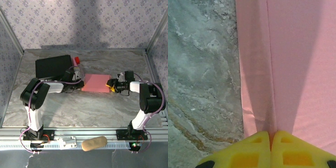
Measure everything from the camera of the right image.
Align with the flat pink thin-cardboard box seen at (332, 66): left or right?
Right.
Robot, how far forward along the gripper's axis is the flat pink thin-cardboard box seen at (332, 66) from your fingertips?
4.6 centimeters.
